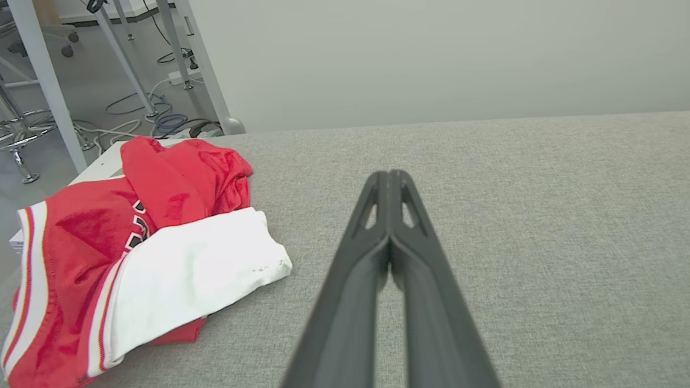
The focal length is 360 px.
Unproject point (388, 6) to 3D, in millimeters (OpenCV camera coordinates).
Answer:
(70, -309, 561)

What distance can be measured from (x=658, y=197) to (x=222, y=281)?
14.28 inches

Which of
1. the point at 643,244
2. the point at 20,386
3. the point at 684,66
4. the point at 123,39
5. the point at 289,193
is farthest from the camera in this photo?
the point at 123,39

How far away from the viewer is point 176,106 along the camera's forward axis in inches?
57.65

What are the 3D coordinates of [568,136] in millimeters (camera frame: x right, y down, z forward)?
(253, -65, 383)

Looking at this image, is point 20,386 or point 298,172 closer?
point 20,386

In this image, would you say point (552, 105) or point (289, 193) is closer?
point (289, 193)

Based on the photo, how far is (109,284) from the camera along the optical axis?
254mm

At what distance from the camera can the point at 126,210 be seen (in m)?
0.299

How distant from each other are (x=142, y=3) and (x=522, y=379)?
10.976 ft

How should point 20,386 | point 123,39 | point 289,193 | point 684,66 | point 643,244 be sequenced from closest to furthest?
point 20,386 → point 643,244 → point 289,193 → point 684,66 → point 123,39

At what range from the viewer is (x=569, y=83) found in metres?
0.589

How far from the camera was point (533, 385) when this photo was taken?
208 millimetres

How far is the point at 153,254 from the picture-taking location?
0.870 feet

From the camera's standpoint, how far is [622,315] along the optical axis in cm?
22.5

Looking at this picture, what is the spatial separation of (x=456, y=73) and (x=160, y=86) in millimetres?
1478

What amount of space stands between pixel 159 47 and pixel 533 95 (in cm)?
217.5

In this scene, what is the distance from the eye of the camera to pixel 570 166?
1.104ft

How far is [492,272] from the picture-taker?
10.36 inches

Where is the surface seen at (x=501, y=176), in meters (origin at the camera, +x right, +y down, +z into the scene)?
(0.152, -0.017, 0.339)

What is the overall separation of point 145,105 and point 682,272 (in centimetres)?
156.4

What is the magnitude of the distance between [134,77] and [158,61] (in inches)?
26.70

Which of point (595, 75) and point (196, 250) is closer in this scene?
point (196, 250)
